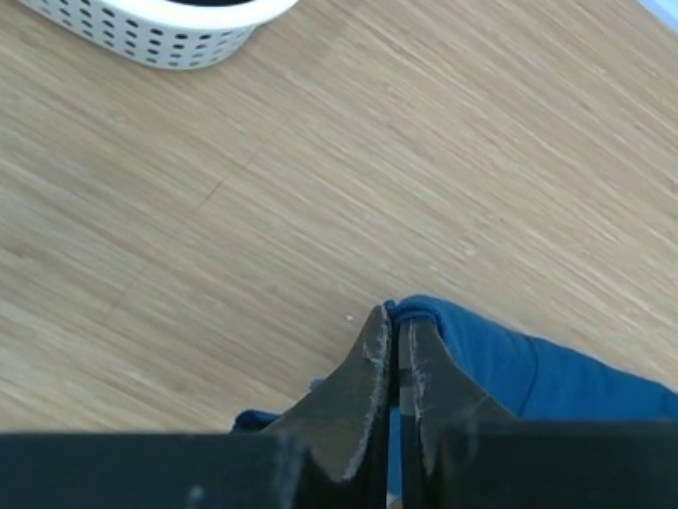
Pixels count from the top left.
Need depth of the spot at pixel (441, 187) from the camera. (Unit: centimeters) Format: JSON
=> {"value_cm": 43.3}
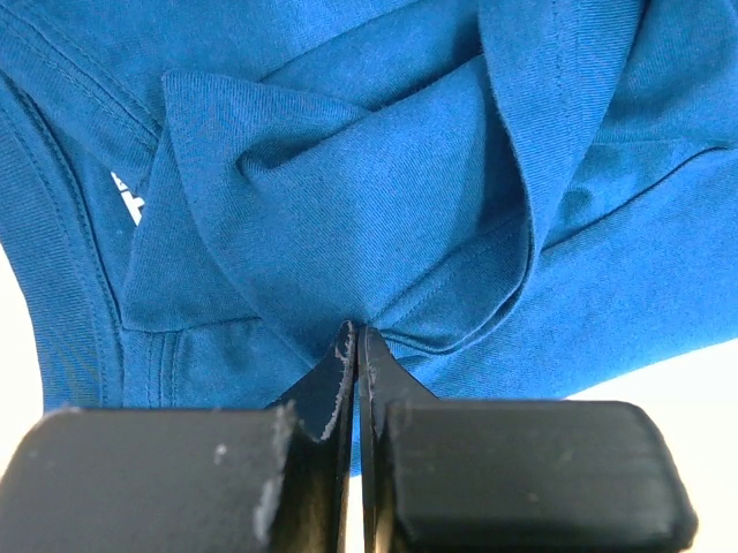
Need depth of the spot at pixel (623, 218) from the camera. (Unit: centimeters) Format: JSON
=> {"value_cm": 15.6}
